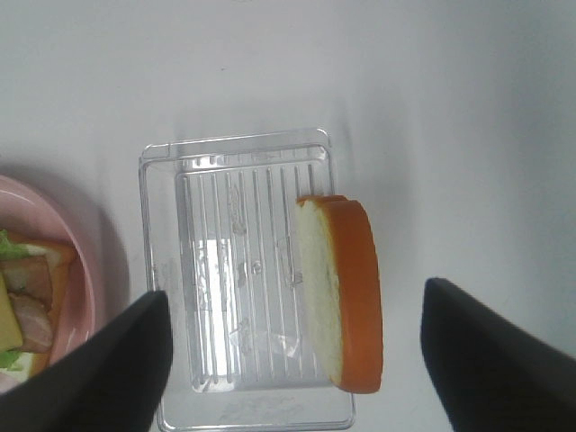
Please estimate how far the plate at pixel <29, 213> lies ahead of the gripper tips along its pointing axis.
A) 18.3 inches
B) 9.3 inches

B

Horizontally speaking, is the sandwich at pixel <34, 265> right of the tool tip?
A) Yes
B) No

B

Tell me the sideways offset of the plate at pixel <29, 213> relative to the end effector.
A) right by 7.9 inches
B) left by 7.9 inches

B

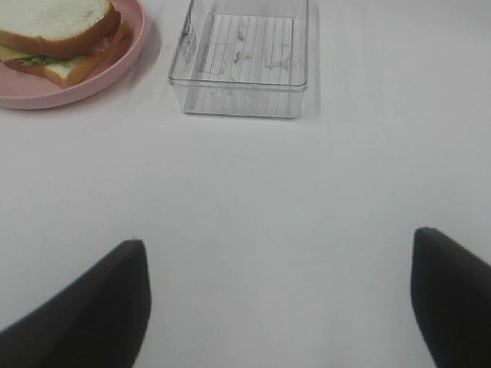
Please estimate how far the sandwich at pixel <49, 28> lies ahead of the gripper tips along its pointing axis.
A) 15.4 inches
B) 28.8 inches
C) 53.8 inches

A

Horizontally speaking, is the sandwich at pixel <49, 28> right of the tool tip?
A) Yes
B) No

B

